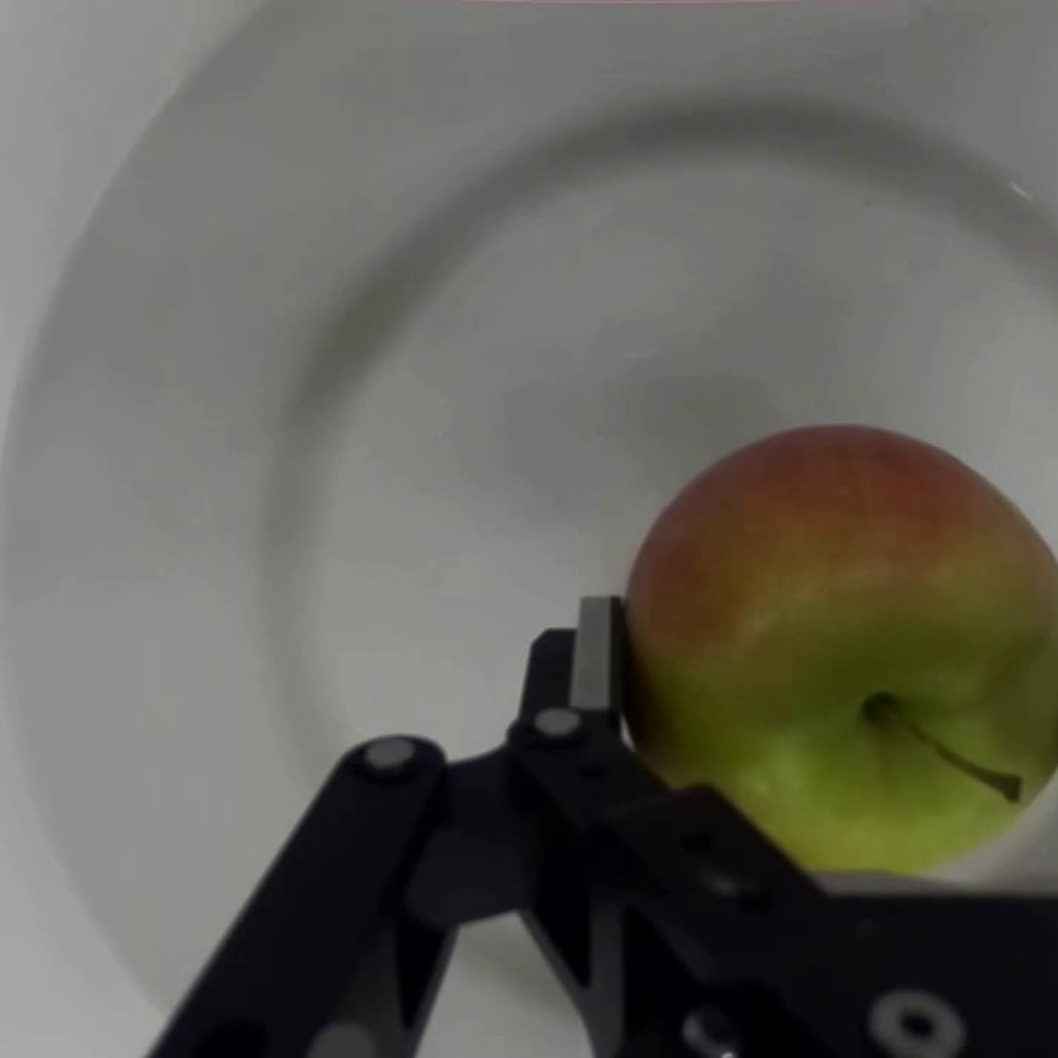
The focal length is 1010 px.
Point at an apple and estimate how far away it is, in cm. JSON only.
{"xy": [847, 603], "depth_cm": 13.3}
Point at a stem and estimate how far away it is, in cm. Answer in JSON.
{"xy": [955, 757], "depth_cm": 13.9}
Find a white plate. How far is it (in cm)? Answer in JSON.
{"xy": [135, 515], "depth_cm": 17.6}
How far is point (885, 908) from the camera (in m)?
0.09
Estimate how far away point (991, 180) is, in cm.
17.7
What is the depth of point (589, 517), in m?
0.19
